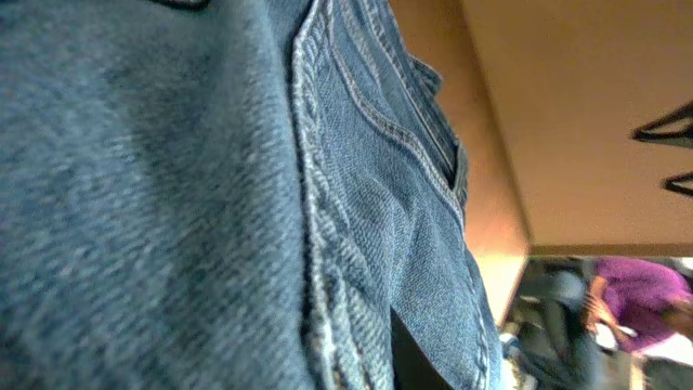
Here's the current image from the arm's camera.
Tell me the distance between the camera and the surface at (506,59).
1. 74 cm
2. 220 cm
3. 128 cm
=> 1.
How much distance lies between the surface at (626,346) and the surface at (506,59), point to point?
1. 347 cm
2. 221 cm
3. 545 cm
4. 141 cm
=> 2.
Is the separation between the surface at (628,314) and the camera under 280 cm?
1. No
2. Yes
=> 2.
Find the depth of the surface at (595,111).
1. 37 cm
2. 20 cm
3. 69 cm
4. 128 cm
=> 3.
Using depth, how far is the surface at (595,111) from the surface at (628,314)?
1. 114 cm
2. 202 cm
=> 2.
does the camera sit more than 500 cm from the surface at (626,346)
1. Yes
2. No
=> 2.
